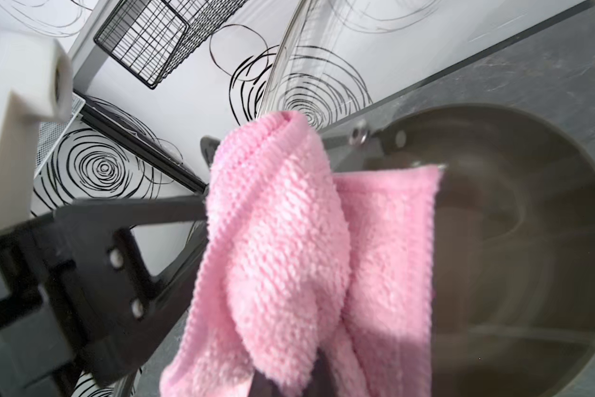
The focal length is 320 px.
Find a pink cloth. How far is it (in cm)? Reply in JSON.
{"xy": [314, 272], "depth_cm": 8.2}
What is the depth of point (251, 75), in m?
0.656
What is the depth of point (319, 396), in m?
0.075
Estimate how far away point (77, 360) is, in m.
0.119
